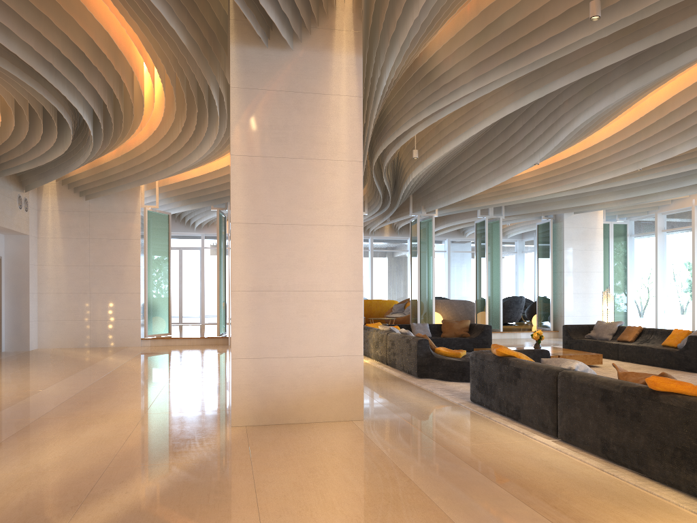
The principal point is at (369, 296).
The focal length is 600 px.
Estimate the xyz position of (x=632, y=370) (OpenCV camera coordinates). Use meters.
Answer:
(4.15, 1.17, 9.51)

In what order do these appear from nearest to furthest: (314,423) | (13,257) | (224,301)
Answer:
1. (314,423)
2. (13,257)
3. (224,301)

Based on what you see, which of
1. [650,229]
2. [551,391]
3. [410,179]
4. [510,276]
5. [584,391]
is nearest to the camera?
[584,391]

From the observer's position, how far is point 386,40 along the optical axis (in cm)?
581

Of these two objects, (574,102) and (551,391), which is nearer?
(551,391)

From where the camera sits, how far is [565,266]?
1700cm

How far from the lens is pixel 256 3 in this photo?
16.8ft

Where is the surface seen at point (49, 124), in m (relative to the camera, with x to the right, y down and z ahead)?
(-5.14, -2.76, 9.69)

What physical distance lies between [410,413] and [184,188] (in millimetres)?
10790

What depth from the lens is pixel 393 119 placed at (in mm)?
8676

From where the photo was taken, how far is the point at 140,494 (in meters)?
3.67

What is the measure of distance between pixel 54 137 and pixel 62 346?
21.6 feet

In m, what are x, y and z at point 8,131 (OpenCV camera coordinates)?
(-5.94, -2.71, 9.94)

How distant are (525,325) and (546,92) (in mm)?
14616

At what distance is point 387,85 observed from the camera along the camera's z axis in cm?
689

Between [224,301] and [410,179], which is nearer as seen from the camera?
[410,179]

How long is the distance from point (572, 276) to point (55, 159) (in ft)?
43.0

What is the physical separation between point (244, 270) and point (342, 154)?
1.45 metres

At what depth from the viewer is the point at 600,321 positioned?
12553 millimetres

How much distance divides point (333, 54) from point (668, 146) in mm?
6600

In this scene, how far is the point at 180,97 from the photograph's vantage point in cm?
930

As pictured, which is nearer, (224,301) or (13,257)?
(13,257)

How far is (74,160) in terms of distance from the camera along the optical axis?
35.0ft
